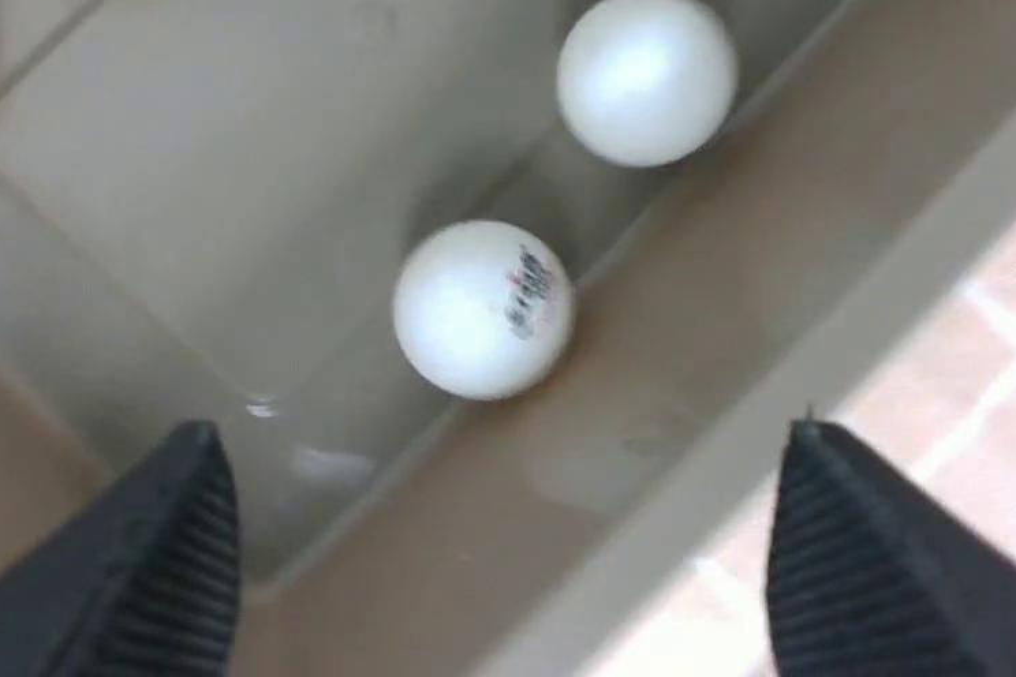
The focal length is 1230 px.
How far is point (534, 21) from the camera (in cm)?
29.7
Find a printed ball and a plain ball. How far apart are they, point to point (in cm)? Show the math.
Printed ball: at (484, 310), depth ≈ 26.3 cm
Plain ball: at (646, 77), depth ≈ 26.5 cm
Gap across the image ≈ 6.1 cm
Depth gap = 26.5 - 26.3 = 0.2 cm
Distance = √(gap across the image² + depth gap²) = √(6.1² + 0.2²) = 6.1 cm
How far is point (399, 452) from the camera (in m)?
0.293
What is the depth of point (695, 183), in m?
0.295
